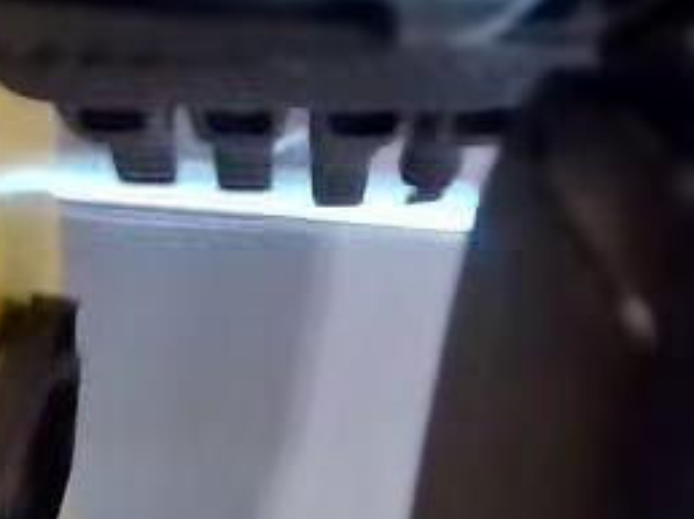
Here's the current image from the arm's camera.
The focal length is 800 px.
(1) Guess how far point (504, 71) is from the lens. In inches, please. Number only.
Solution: 2.8
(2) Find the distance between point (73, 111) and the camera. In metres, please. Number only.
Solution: 0.096
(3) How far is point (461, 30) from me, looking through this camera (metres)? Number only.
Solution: 0.062
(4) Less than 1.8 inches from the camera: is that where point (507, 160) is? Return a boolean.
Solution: False
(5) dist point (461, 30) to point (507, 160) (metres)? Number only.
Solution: 0.011
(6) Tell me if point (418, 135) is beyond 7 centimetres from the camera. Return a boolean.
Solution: True
